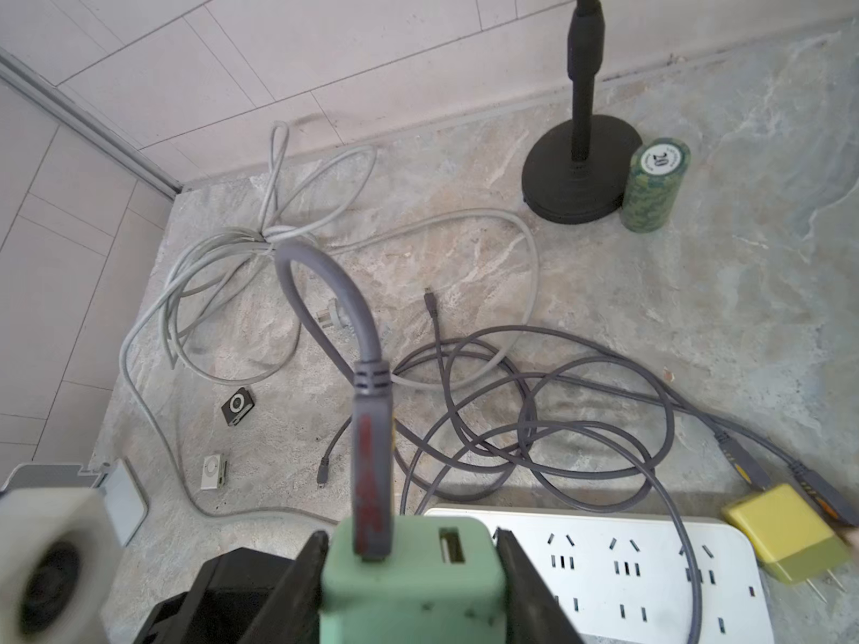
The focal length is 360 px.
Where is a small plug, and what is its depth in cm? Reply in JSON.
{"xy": [746, 466], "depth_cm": 25.9}
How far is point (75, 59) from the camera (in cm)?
48.7
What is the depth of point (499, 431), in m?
0.333
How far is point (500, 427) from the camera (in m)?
0.333
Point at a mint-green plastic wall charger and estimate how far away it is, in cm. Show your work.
Position in the image: (431, 593)
Edge pixels: (321, 579), (505, 579)
Apparent size = 505 - 321 = 184 px
Physical size ≈ 3.8 cm
Distance = focal length * physical size / apparent size = 360 * 3.8 / 184 = 7.4 cm
